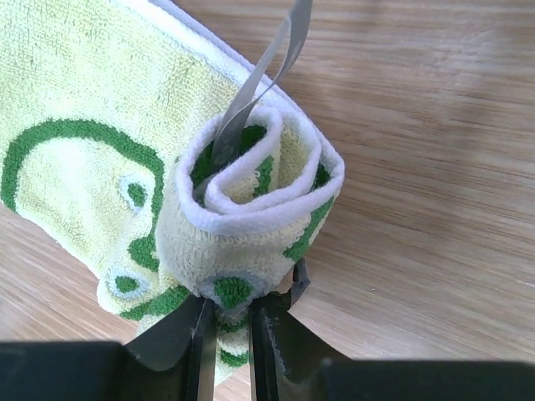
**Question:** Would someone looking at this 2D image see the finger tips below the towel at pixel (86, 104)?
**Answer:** Yes

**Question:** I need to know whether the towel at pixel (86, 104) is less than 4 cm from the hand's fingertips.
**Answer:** No

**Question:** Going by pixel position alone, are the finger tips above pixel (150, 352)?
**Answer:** Yes

